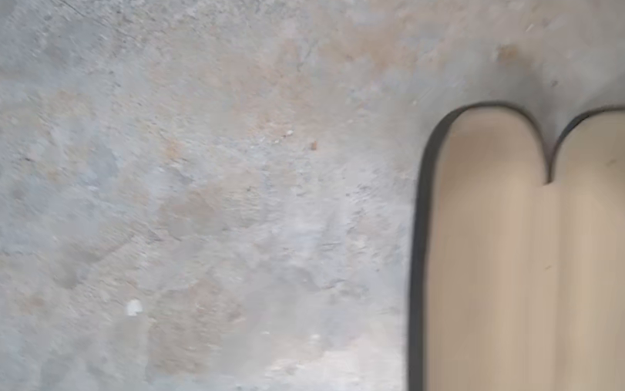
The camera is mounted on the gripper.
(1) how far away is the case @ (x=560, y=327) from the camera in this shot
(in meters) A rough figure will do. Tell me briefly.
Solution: In this image, the depth of the case @ (x=560, y=327) is roughly 0.20 meters.
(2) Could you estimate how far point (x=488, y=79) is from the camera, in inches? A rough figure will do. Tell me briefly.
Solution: From the viewpoint of this photo, point (x=488, y=79) is 8 inches away.
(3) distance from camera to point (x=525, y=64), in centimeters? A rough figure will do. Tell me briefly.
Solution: Point (x=525, y=64) appears at a camera distance of 19 centimeters.
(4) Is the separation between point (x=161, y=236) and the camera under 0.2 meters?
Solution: Nope.
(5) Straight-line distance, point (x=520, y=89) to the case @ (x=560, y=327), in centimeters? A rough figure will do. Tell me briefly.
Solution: A string stretched from point (x=520, y=89) to the case @ (x=560, y=327) would measure 9 centimeters.
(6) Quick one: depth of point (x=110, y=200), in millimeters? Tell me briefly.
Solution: From where the picture was taken, point (x=110, y=200) is about 279 millimeters away.
